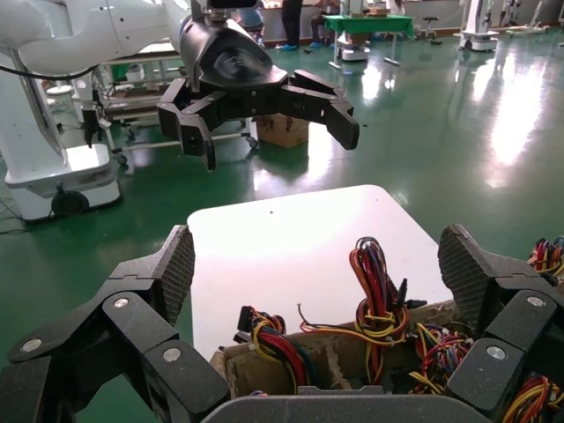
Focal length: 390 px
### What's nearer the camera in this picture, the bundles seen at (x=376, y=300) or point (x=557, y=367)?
Point (x=557, y=367)

